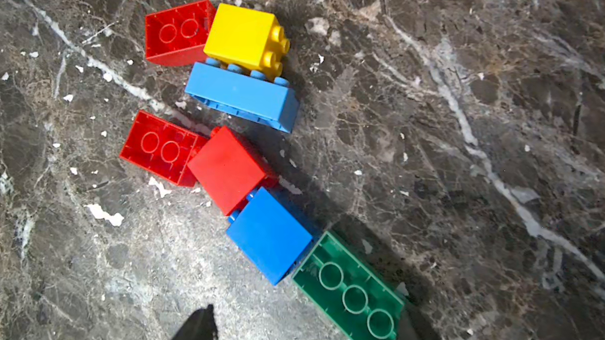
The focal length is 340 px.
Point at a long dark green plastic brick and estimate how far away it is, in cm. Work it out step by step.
Pixel: (331, 275)
Edges: (336, 324), (381, 280)
Span in pixels = √((381 - 336)² + (324 - 280)²) = 63 px
Real span ≈ 3.1 cm
Distance = focal length × real span / span in pixels = 340 × 3.1 / 63 = 16.7 cm
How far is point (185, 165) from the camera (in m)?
0.207
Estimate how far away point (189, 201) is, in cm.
22.8
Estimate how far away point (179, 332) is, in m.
0.081
